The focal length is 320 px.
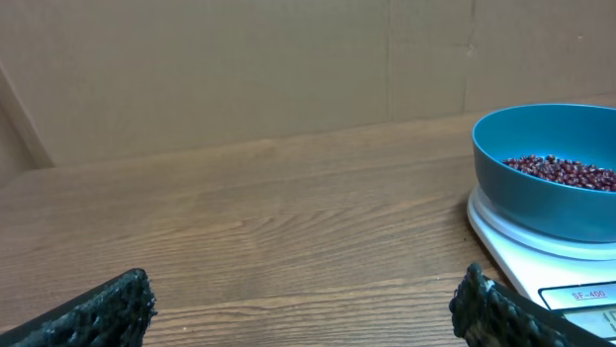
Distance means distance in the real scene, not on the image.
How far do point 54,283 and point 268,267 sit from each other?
9.32 inches

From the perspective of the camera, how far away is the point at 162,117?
1.941 ft

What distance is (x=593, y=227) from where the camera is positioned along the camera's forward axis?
9.22 inches

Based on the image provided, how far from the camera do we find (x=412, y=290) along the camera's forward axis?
0.284 m

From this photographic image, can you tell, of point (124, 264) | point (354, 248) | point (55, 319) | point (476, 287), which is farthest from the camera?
point (124, 264)

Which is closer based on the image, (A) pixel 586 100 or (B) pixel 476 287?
(B) pixel 476 287

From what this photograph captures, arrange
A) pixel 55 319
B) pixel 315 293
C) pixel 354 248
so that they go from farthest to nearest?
pixel 354 248
pixel 315 293
pixel 55 319

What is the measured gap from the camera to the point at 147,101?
0.577 meters

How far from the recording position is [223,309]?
0.955ft

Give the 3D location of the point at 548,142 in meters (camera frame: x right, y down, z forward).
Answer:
(0.265, -0.034, 0.349)

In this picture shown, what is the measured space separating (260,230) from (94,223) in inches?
9.59

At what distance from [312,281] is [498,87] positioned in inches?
20.69

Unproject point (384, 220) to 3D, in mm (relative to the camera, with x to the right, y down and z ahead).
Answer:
(88, 55, 370)

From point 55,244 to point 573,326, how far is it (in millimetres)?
512

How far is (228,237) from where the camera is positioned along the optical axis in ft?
1.239

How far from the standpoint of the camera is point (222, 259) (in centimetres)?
34.8

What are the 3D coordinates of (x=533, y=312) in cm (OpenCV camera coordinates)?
(4.9, 3.0, 6.8)

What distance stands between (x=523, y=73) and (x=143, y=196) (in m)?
0.689

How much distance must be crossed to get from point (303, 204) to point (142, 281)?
32.7 centimetres

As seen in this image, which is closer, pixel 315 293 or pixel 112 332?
pixel 112 332

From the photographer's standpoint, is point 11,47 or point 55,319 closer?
point 55,319

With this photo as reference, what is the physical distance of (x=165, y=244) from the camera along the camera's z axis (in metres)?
0.381

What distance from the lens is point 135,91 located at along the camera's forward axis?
1.860 feet
